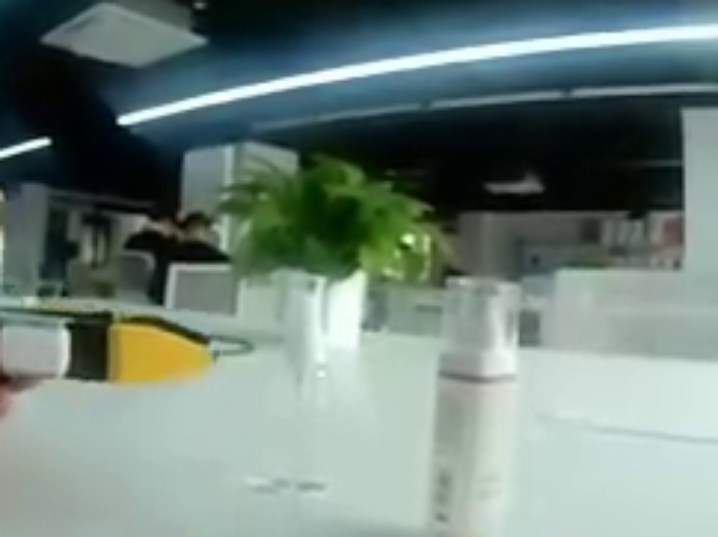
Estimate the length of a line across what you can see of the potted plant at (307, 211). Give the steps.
Actual size ≈ 24.3 cm
Endpoints: (263, 170), (378, 277)
Size in pixels = √((378 - 263)² + (277 - 170)²) = 157 px
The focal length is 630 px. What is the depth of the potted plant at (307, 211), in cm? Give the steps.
Distance = focal length · actual size / size in pixels = 630 · 24.3 / 157 = 97.5 cm
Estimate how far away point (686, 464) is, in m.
0.38
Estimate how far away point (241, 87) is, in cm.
466.9
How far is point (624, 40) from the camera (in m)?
3.54
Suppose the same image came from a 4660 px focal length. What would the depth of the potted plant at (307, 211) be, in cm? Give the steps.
Distance = focal length · actual size / size in pixels = 4660 · 24.3 / 157 = 721.3 cm
